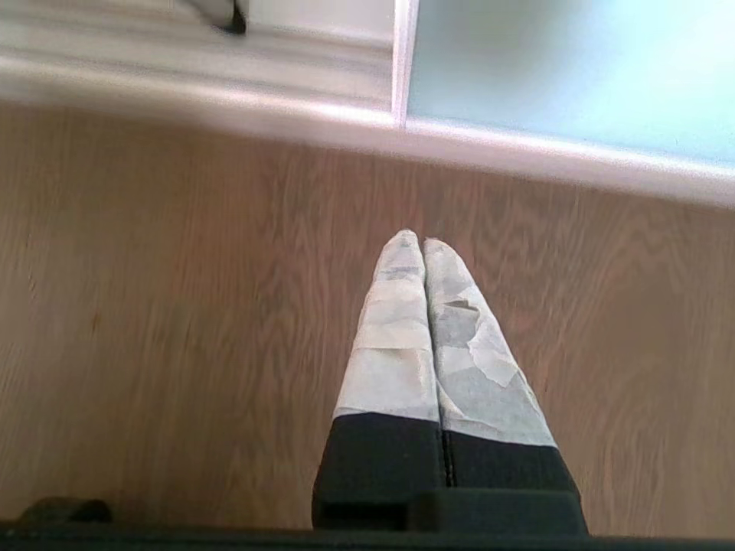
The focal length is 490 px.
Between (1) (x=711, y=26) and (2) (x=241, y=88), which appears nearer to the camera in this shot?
(1) (x=711, y=26)

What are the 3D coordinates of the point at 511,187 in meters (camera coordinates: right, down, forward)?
(0.178, -0.109, 0.608)

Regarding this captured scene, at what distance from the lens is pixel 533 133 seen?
1.657 feet

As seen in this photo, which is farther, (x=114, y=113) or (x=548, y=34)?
(x=114, y=113)

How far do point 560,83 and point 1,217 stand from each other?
0.657 m

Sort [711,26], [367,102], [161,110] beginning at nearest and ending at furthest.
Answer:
1. [711,26]
2. [367,102]
3. [161,110]

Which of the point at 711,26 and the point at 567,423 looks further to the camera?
the point at 567,423

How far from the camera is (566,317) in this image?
1.958 feet

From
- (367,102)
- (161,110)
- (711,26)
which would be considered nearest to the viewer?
(711,26)

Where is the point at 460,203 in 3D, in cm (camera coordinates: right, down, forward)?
(11.5, -8.8, 60.7)

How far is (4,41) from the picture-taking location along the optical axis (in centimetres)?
55.8

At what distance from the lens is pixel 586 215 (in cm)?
60.5

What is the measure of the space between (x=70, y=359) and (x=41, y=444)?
0.107 m

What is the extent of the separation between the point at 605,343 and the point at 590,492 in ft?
0.585

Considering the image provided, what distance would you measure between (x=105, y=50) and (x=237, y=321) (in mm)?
343

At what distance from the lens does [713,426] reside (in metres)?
0.584

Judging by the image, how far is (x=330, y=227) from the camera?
607mm

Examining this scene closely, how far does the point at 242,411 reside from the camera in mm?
593

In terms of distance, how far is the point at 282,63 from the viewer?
549 millimetres

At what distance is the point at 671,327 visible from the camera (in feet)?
1.948

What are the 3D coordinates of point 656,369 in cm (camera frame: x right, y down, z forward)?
(35.2, 11.4, 59.1)

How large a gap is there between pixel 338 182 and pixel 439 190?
0.412ft

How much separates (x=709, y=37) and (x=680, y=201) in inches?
13.29
